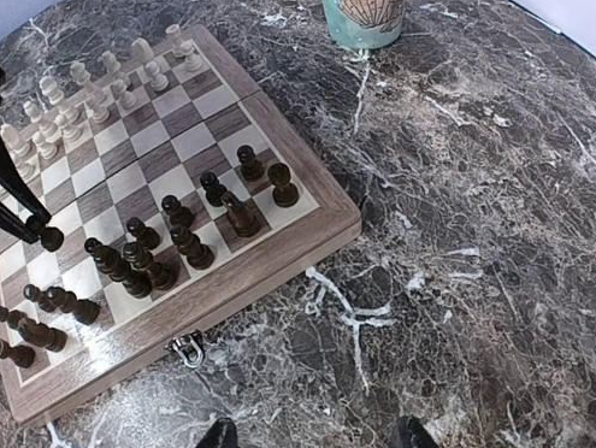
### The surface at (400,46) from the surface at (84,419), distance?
~16.5 inches

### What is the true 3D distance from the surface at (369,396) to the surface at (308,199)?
~5.2 inches

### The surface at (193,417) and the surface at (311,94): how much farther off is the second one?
~4.4 inches

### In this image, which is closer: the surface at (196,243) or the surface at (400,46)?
The surface at (196,243)

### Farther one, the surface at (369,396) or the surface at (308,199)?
The surface at (308,199)

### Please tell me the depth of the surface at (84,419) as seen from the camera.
~9.6 inches

